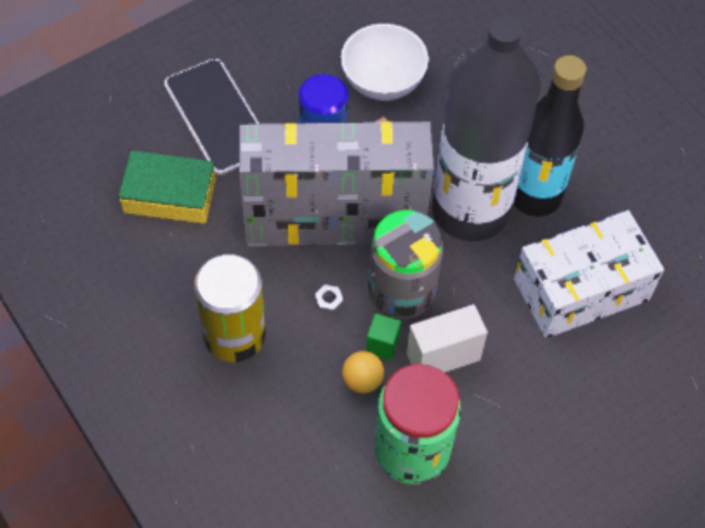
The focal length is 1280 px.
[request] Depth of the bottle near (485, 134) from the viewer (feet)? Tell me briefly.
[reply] About 4 feet from the camera.
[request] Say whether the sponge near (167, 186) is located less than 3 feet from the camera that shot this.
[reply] No.
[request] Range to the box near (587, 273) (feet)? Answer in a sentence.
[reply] It's 4 feet away.
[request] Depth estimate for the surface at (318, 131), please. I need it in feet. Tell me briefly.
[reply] About 4 feet from the camera.
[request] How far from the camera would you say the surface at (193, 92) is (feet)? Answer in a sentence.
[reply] The surface at (193, 92) sits about 5 feet away.
